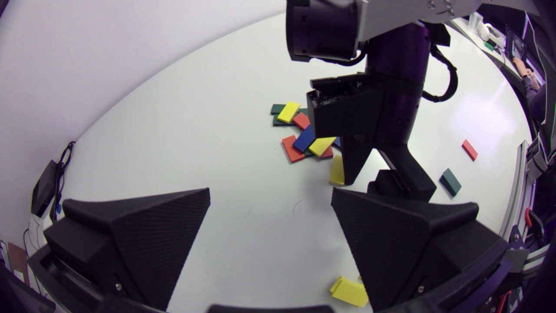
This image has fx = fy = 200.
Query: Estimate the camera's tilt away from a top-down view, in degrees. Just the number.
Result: 30
